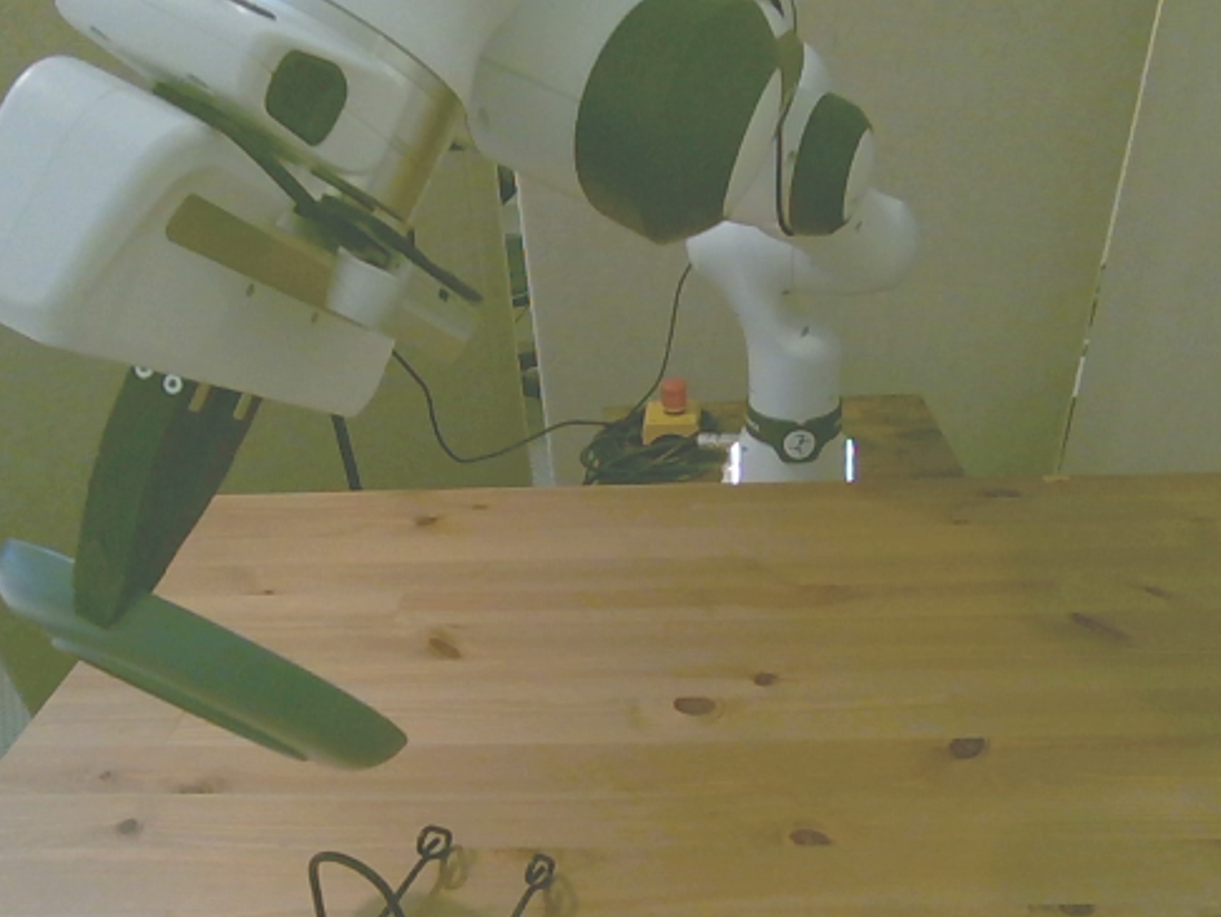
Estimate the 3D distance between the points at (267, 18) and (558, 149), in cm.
12.7
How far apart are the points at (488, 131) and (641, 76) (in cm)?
7.6
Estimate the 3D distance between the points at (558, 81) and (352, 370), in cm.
14.3
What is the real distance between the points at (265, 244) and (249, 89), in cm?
7.0
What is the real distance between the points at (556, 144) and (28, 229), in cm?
20.0
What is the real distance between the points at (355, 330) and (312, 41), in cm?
12.8
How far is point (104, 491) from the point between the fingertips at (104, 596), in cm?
4.4
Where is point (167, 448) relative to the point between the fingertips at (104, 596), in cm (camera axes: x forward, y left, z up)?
-2.6, -3.6, 5.2
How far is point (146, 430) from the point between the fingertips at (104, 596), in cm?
7.1
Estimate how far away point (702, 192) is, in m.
0.383
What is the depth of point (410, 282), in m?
0.423
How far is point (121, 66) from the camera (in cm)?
25.9
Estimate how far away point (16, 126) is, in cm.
25.2
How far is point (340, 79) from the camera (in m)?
0.289
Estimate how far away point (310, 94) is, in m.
0.282
